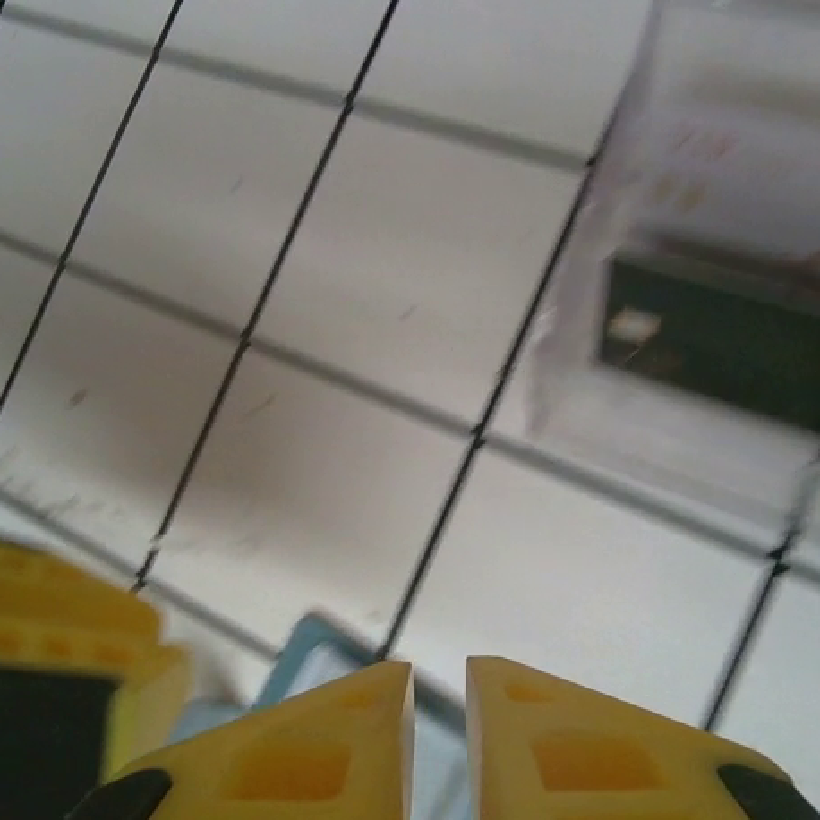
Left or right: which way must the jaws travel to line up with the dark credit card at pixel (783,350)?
It's right for the dark credit card at pixel (783,350).
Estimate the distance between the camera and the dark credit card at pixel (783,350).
Around 7.1 inches.
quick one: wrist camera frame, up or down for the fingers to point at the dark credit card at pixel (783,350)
The answer is up.
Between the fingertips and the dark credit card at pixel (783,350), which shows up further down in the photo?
The fingertips are further down in the photo.
